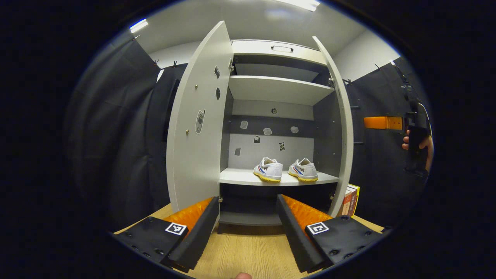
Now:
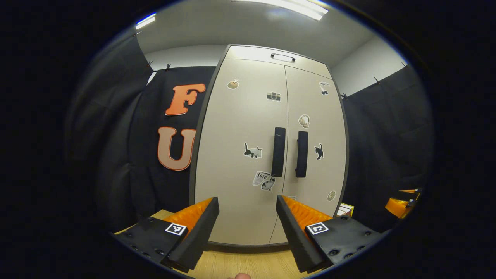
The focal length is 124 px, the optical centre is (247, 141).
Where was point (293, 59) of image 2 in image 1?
[291, 50]
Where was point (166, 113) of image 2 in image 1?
hidden
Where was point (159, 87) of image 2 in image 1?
[169, 83]
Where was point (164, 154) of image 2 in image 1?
hidden
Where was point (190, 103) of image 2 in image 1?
hidden
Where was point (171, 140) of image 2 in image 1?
hidden
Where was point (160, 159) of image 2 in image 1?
hidden
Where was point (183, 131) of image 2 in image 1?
hidden
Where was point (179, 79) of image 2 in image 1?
hidden
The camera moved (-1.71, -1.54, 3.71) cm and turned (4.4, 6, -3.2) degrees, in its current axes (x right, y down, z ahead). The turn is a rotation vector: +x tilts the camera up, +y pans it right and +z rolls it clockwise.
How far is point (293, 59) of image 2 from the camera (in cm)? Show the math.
Same point in image 1: (291, 50)
Lens distortion: too large to triangulate
Depth by eye ≈ 40.9 cm
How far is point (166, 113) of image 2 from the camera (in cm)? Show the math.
Same point in image 1: hidden, so can't triangulate
Depth by eye ≈ 71.8 cm
